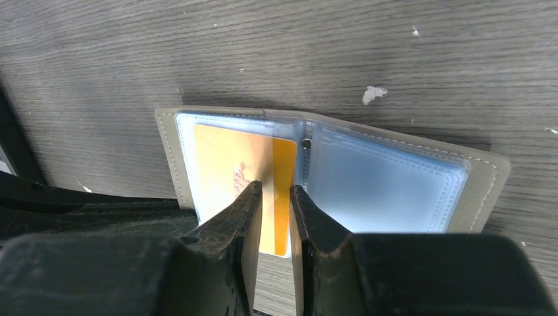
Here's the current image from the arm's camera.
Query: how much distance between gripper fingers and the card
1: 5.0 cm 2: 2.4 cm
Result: 2
